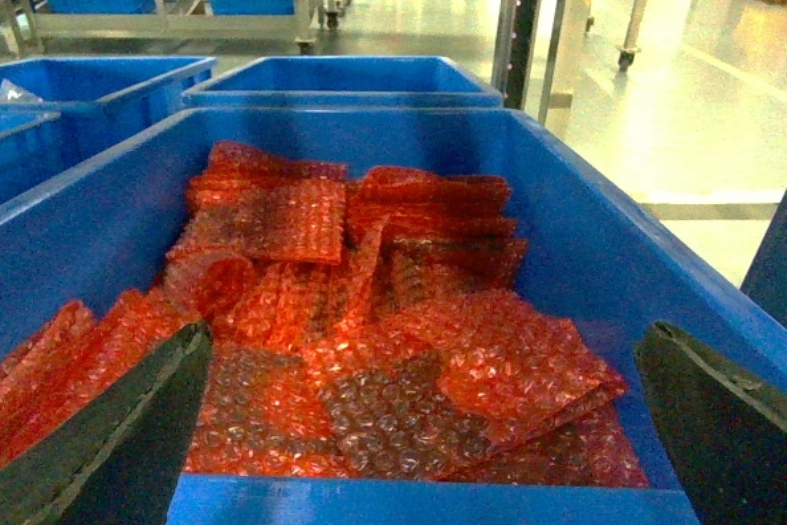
How far should you strafe to line up with the big blue bin near (x=5, y=253)?
Left by 20.3 centimetres.
how much further forward from fingertips to the big blue bin near (x=5, y=253)
14.9 centimetres.
